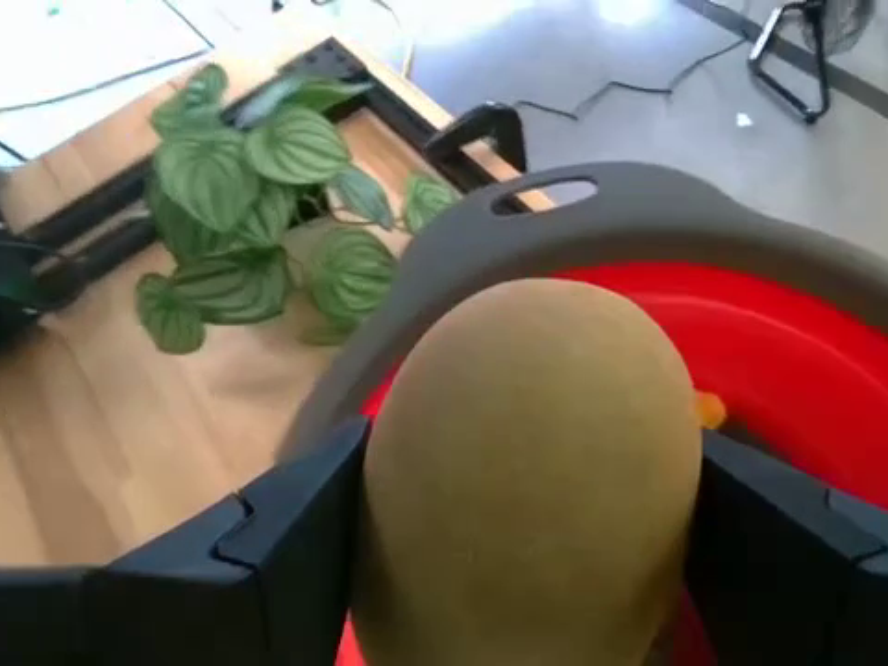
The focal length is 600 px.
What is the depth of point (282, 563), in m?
0.064
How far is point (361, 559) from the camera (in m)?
0.086
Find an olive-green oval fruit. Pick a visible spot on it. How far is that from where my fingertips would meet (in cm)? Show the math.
Where the fingertips would meet: at (521, 434), depth ≈ 10.9 cm
Olive-green oval fruit: at (535, 450), depth ≈ 7.4 cm
Forward = object depth − fingertip depth = 7.4 − 10.9 = -3.5 cm
Right of the fingertips ≈ -0.2 cm
Down from the fingertips ≈ -0.4 cm
Distance = √(forward² + right² + down²) = √((-3.5)² + (-0.2)² + (-0.4)²) = 3.5 cm
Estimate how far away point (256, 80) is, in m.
0.552
